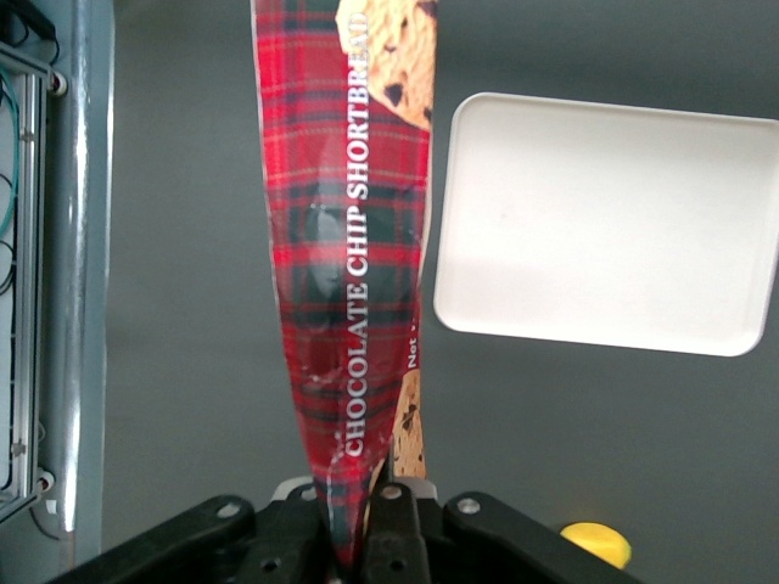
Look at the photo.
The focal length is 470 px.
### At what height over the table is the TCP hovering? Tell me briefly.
The drop is 0.395 metres.

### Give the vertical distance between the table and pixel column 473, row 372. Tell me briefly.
It's 0.000 metres up.

